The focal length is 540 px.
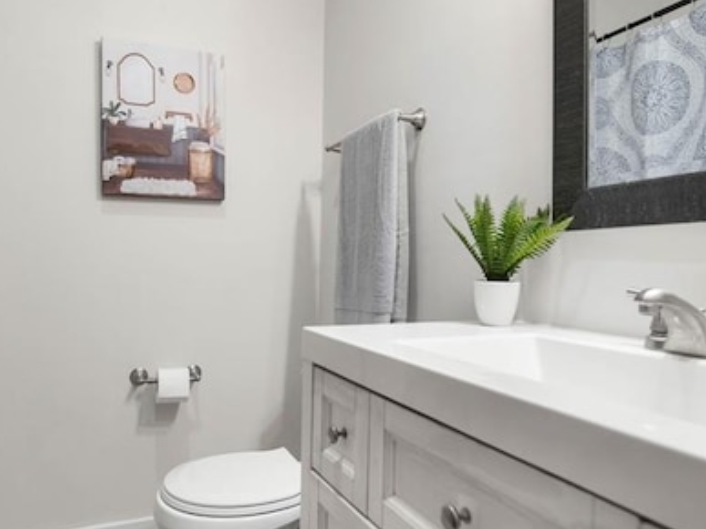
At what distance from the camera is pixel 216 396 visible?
1954 millimetres

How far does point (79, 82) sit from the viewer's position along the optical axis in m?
1.70

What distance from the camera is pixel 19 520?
5.53 feet

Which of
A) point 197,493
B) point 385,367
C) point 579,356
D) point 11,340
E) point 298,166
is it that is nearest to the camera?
point 385,367

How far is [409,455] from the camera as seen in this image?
71 cm

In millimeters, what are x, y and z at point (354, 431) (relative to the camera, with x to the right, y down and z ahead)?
(-1, 246, 823)

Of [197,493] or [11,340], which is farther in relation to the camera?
[11,340]

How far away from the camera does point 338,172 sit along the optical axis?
6.57ft

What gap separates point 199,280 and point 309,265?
43cm

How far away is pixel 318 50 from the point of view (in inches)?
82.0

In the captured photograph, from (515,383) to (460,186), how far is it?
2.83 feet

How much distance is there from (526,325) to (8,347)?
154 cm

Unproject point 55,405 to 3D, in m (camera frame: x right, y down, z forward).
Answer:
(-0.97, 0.46, 1.72)

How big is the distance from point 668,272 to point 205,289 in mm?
1458

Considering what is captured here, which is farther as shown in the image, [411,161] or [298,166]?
[298,166]

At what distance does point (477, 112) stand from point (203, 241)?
1.08 meters

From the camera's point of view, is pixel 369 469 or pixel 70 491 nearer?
pixel 369 469

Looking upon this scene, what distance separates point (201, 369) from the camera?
1.92 metres

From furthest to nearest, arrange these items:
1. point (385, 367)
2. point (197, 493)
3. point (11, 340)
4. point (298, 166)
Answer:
point (298, 166), point (11, 340), point (197, 493), point (385, 367)

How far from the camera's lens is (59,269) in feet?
5.60

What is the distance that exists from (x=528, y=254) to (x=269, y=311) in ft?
3.92

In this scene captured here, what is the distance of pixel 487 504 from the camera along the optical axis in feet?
1.91

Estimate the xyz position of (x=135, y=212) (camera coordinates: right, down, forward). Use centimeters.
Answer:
(-76, -18, 180)
